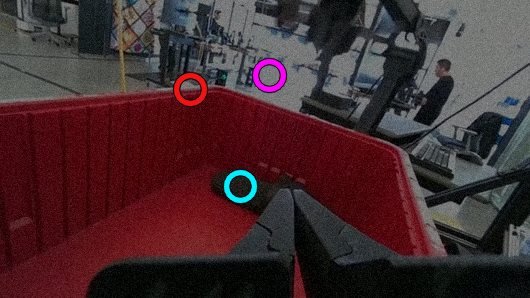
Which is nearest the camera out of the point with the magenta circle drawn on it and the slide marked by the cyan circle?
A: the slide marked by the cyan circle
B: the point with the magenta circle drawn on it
A
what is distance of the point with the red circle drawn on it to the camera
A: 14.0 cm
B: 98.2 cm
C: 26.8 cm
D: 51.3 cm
D
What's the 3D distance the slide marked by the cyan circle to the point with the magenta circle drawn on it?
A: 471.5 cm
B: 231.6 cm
A
